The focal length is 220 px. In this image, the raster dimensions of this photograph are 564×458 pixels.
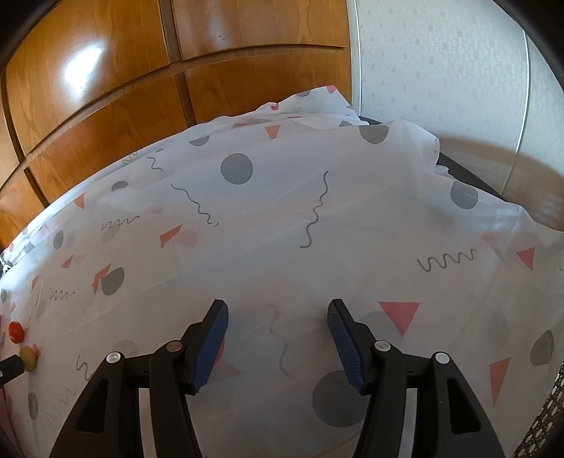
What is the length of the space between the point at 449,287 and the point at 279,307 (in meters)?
0.121

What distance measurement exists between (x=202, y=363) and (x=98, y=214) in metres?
0.286

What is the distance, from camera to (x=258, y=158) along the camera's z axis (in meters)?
0.187

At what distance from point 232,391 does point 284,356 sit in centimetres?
3.4

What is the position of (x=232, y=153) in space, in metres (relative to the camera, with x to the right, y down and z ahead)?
(-0.043, -0.088, 0.189)

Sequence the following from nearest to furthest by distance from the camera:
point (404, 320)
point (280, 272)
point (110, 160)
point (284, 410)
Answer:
point (284, 410) < point (404, 320) < point (280, 272) < point (110, 160)

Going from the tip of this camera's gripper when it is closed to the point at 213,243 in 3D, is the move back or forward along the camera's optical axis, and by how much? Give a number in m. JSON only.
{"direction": "forward", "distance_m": 0.039}

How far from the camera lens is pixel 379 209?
172 mm

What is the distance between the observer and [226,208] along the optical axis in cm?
19.7

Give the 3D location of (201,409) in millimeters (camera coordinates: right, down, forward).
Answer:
(-40, 87, 85)

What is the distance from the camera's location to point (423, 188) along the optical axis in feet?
0.549

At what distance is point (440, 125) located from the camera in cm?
27.3

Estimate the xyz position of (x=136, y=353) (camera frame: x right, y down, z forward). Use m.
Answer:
(-0.093, 0.072, 0.108)

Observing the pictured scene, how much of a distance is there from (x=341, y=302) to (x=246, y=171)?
0.145 metres

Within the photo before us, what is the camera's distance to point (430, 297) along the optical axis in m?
0.115

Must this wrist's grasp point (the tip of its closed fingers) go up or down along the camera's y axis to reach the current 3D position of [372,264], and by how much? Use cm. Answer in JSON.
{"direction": "up", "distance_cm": 2.4}

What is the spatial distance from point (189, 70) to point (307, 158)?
1.021 feet

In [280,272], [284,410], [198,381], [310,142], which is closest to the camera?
[198,381]

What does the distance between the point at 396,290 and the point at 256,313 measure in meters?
0.090

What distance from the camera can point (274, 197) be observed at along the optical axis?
195 mm

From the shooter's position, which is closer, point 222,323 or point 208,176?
point 222,323

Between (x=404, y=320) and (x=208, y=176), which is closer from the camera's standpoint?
(x=404, y=320)

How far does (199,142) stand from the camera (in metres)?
0.256

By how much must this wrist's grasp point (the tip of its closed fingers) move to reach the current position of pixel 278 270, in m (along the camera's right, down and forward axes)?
(0.000, -0.021, 0.015)

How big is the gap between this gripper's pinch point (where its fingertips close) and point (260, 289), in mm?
16

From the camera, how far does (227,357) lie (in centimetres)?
10.7

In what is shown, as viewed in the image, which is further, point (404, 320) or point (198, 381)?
point (404, 320)
